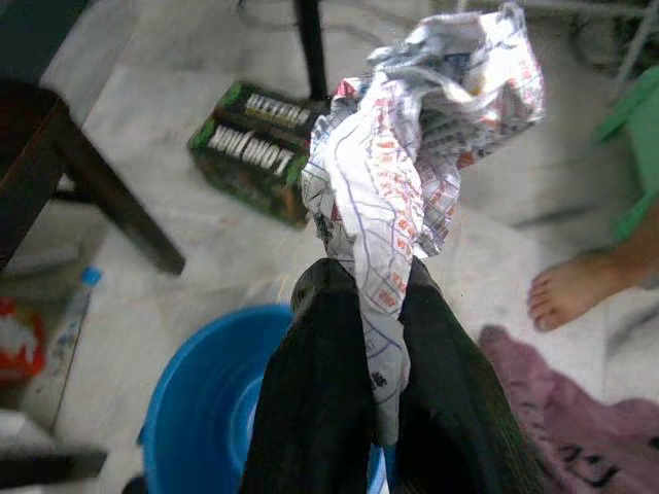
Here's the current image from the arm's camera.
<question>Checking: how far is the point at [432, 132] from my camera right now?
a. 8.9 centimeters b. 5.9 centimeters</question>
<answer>a.</answer>
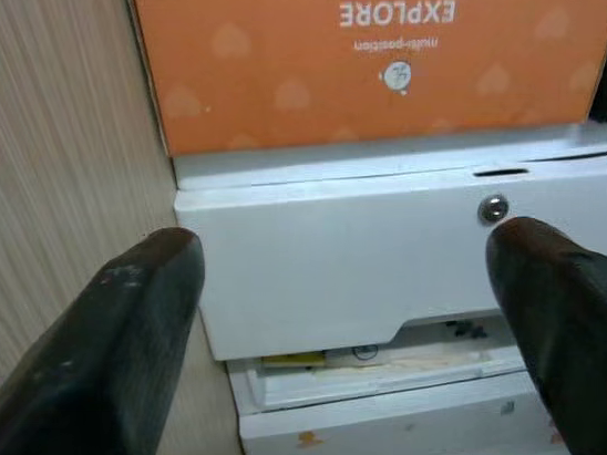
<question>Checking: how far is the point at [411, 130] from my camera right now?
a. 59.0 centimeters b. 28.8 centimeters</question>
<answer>b.</answer>
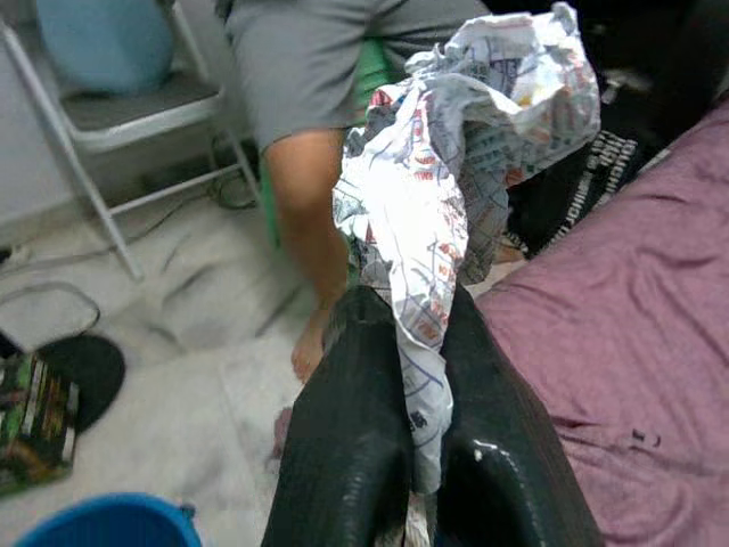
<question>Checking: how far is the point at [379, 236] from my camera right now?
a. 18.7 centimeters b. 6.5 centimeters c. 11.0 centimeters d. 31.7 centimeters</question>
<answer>b.</answer>
